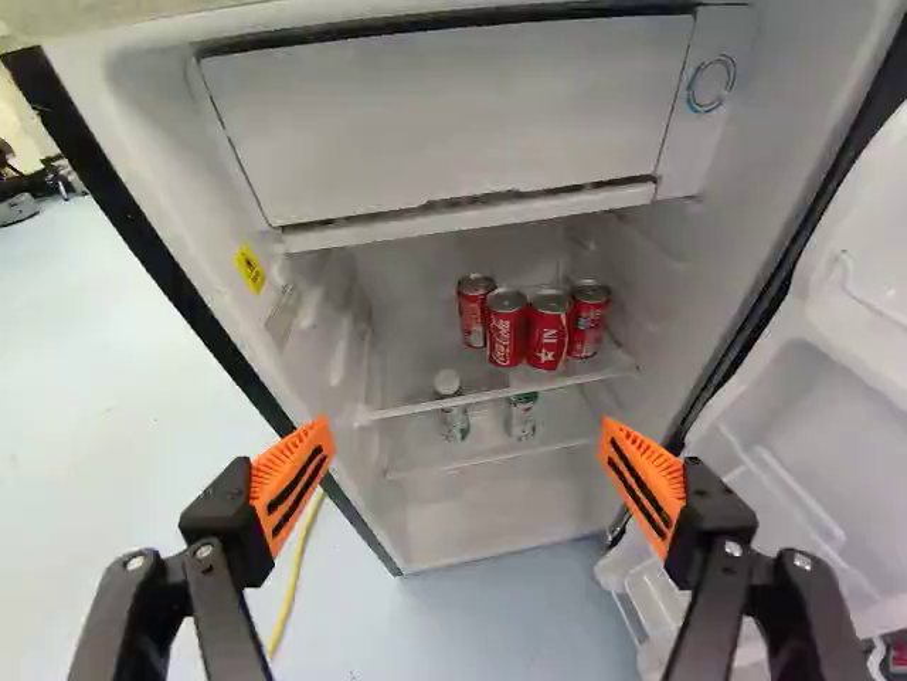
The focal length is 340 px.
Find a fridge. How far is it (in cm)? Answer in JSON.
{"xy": [306, 163], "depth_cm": 24.4}
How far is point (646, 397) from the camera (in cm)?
46.7
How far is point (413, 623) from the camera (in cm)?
58.4
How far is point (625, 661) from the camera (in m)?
0.53
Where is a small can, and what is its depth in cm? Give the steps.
Pixel: (474, 287)
Endpoints: (476, 274), (476, 348)
Apparent size = 348 - 274 = 74 px
True size: about 10.9 cm
Depth = focal length * true size / apparent size = 340 * 10.9 / 74 = 50.1 cm
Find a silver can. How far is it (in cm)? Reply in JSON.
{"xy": [455, 417], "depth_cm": 56.7}
